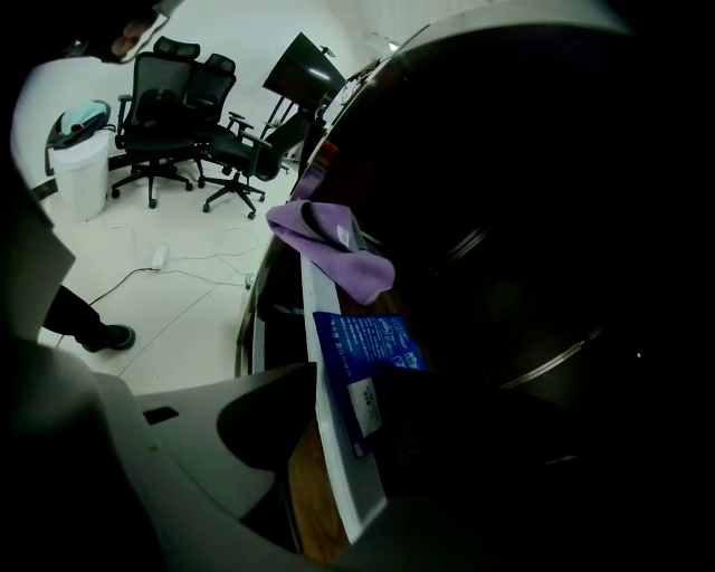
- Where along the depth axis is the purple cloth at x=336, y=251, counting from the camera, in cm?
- ~18.1 cm
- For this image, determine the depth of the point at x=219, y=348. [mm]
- ~570 mm
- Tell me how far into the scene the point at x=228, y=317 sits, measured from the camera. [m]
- ~0.668 m
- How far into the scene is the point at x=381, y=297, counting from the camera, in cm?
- ~21.6 cm
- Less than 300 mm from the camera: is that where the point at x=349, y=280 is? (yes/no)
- yes
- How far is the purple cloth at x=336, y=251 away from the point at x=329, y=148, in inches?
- ~5.6 in
